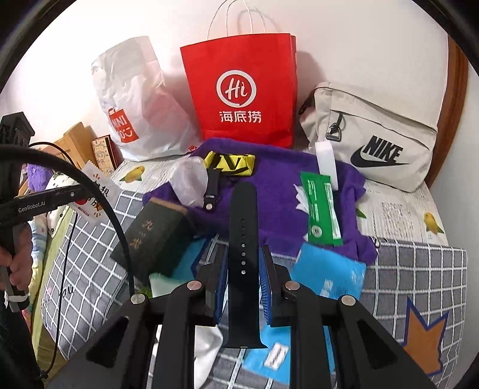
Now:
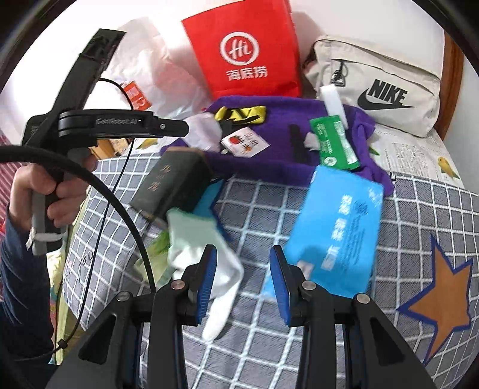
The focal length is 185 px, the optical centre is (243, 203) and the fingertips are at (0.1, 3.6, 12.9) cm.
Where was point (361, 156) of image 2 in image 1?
[348, 226]
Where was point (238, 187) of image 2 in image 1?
[220, 249]
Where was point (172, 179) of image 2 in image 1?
[154, 238]
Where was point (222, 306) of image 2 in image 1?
[203, 365]
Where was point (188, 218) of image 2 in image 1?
[169, 284]
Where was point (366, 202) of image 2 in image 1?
[346, 286]
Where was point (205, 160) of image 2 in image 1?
[188, 218]
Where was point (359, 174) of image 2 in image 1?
[343, 251]
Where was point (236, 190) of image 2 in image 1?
[218, 252]
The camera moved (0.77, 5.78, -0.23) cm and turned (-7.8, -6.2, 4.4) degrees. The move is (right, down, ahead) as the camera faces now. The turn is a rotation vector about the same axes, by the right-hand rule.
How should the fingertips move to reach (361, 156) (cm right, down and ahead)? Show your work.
Same point in image 1: (348, 226)
Lens distortion: too large to triangulate
Estimated depth: about 22.4 cm
Right of the camera: about 17.3 cm
Down from the camera: about -7.0 cm
Offset = (right, down, depth) - fingertips = (17.3, -7.0, 22.4) - (0.1, 3.6, 12.9) = (17.2, -10.6, 9.5) cm
Between the fingers? no
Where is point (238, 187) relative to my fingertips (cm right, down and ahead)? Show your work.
Same point in image 1: (220, 249)
Lens distortion: small
With the camera's turn undone = (220, 249) rotated by (7.8, 6.2, -4.4) degrees = (243, 224)
Parallax in y = 224 - 187 = 37 px
Pixels from centre = 224 - 203 = 21 px
Depth = (focal length * move down - pixels from centre * move ahead) / parallax = (185 * 5.78 - 21 * (-0.23)) / 37 = (1069.3 - (-4.83)) / 37 = 1074.13 / 37 = 29.0 cm
Right of the camera = (x - centre x) * depth / focal length = (238 - 243) * 29.0 / 185 = -0.8 cm
Down from the camera = (y - centre y) * depth / focal length = (187 - 203) * 29.0 / 185 = -2.5 cm
Offset = (right, down, depth) - fingertips = (-0.8, -2.5, 29.0) - (0.1, 3.6, 12.9) = (-0.9, -6.1, 16.1) cm
Between the fingers? no
